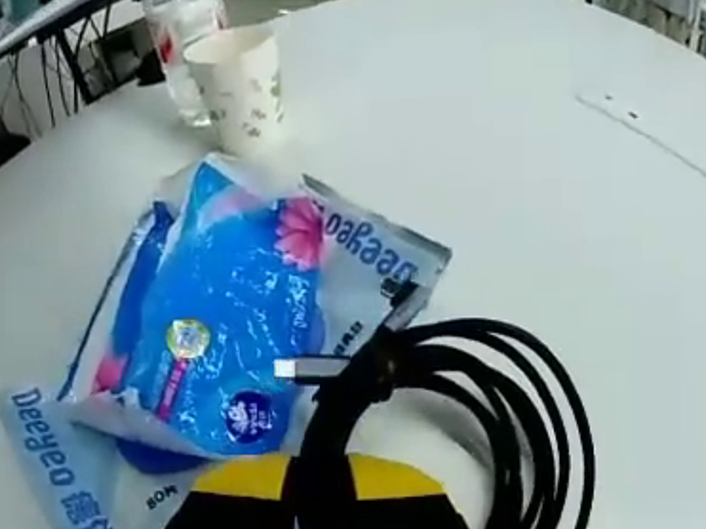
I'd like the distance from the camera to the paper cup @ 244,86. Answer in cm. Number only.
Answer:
23.6
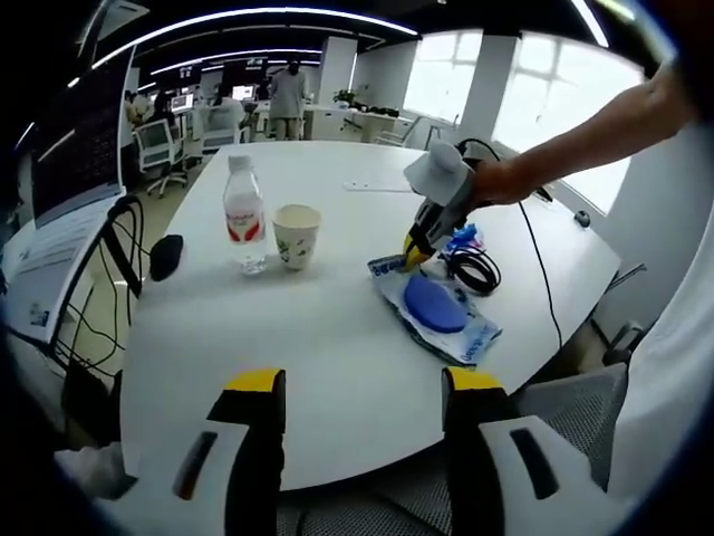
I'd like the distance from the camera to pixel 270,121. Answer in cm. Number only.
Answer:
235.4
